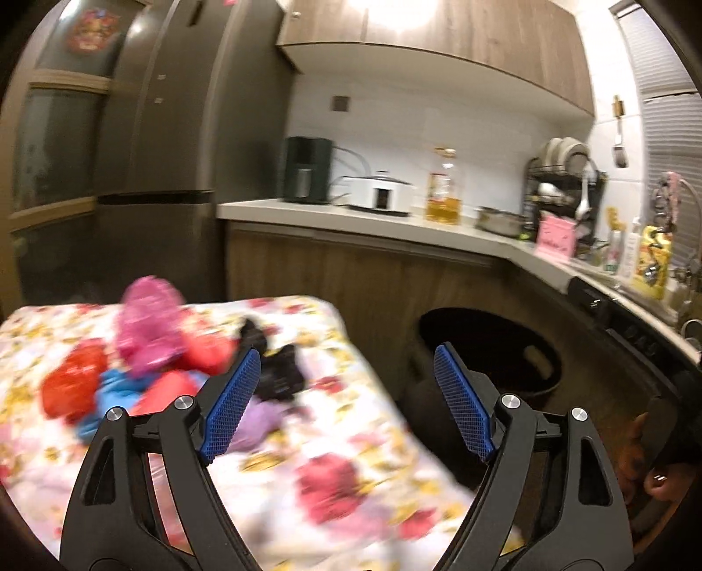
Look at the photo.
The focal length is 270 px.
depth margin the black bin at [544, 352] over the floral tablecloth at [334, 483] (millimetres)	130
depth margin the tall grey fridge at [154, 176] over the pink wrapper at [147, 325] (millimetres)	472
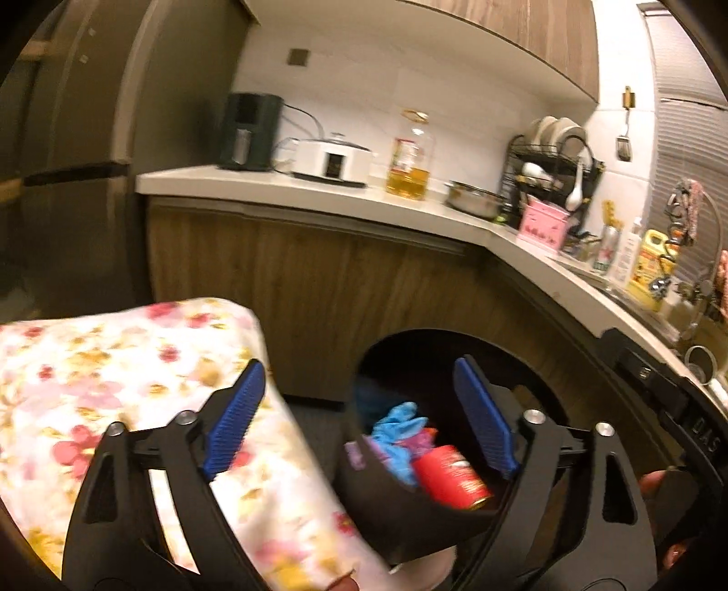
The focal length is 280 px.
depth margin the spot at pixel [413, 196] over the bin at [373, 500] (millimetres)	799
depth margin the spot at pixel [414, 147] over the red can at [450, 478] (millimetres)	672
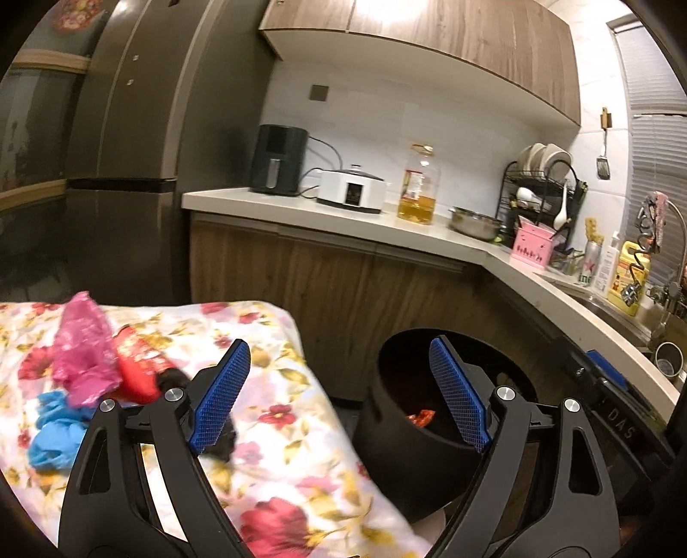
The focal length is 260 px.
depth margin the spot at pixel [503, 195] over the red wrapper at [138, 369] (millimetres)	979
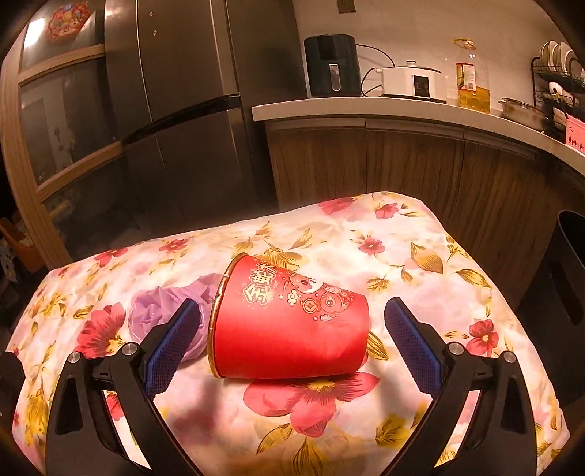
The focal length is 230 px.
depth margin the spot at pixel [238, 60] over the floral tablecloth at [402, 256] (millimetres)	280
